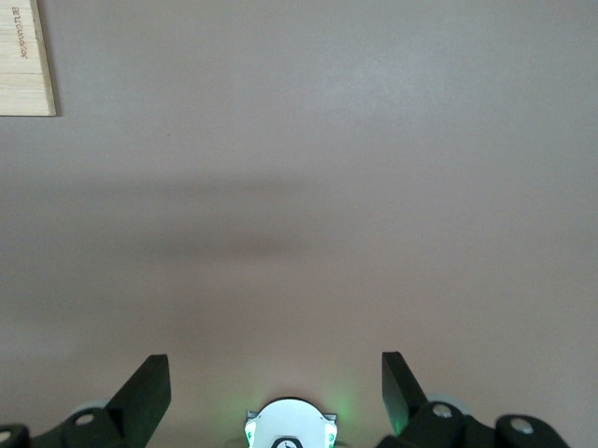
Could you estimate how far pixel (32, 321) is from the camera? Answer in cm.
70.4
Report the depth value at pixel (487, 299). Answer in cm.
65.8
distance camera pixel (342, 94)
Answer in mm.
574
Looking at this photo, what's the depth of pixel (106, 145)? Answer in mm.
607
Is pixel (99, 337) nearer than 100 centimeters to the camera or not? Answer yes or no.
yes
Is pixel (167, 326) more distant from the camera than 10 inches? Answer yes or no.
yes
